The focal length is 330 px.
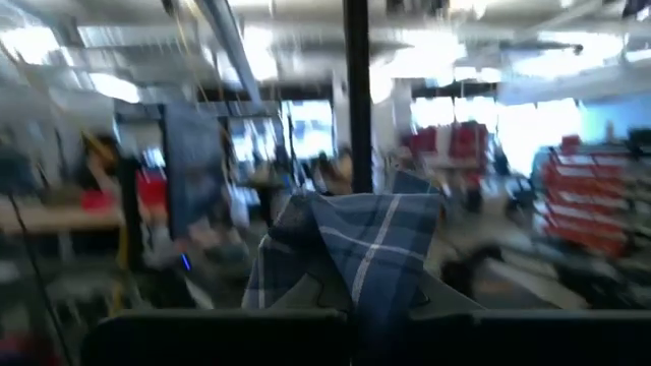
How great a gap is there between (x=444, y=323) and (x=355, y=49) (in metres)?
0.606

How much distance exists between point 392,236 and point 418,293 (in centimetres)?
2.0

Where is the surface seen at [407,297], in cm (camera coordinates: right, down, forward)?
(1.5, 2.2, 6.4)

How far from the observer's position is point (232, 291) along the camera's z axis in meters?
1.088

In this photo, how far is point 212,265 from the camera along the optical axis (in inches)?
43.82

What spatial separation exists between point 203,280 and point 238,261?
0.420 feet

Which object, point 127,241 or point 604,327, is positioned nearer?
point 604,327

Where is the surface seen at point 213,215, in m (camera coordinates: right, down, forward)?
(-0.414, 0.105, 1.181)

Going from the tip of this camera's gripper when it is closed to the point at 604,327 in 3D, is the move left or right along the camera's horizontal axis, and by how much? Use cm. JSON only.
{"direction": "right", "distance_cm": 2.0}

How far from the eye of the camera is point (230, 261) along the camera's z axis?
1.142 meters

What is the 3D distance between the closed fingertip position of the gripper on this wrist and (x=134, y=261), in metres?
1.083

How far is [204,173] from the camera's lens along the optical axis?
1.118 metres

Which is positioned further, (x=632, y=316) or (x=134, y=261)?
(x=134, y=261)

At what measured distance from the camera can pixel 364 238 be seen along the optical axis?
8.6cm

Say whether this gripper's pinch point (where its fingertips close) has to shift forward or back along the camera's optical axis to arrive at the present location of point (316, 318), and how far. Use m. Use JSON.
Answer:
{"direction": "back", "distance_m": 0.075}

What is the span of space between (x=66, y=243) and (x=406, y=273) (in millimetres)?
2859

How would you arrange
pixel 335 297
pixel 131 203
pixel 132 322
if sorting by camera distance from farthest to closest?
pixel 131 203 > pixel 335 297 > pixel 132 322

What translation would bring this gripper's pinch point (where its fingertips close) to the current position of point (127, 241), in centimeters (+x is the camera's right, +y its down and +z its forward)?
(-61.1, 14.8, 86.9)

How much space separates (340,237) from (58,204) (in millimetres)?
2849

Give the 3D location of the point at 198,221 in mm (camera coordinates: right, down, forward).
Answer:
(-415, 114, 1053)

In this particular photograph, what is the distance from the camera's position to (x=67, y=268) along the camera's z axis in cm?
224.4

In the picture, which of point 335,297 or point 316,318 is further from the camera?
point 335,297

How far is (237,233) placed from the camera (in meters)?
1.300

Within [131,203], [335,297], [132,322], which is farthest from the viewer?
[131,203]

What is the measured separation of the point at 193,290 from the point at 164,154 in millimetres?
455

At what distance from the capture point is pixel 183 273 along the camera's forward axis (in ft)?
3.441

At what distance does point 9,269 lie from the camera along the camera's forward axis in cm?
216.1
